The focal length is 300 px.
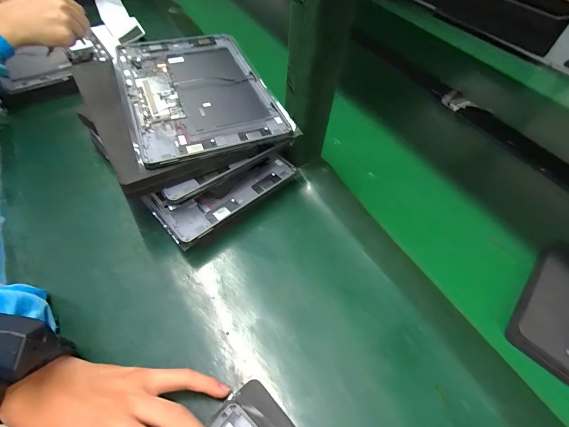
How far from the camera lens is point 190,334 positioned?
0.294 metres

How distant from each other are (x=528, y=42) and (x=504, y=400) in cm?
101.2

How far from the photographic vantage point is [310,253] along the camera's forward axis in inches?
14.07

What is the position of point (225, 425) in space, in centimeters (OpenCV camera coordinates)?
(-4.5, 16.1, 23.0)

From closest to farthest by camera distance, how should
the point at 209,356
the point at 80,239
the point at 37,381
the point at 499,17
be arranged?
the point at 37,381
the point at 209,356
the point at 80,239
the point at 499,17

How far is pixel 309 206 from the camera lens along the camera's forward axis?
0.386m

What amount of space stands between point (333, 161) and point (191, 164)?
0.249 m

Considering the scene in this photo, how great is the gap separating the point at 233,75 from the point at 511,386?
1.546 ft

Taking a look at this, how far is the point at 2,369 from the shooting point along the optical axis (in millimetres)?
195

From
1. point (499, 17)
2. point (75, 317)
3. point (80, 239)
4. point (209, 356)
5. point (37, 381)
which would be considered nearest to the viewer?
point (37, 381)

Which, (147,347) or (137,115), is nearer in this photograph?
(147,347)

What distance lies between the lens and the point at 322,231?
0.373 metres

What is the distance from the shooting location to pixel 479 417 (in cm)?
26.1

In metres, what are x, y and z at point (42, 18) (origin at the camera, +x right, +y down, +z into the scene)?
(-0.340, -0.274, 0.427)

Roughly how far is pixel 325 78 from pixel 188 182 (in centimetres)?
18.3

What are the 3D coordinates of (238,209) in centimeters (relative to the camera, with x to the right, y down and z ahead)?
(-5.3, -0.5, 34.5)

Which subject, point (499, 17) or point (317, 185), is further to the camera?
point (499, 17)

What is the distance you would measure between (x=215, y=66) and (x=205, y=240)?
0.820ft

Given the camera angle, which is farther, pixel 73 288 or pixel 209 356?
pixel 73 288

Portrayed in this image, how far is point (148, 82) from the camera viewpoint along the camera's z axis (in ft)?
1.277

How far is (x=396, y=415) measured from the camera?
0.262 meters

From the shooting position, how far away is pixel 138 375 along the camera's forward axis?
0.236m

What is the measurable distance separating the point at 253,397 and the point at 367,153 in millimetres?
391
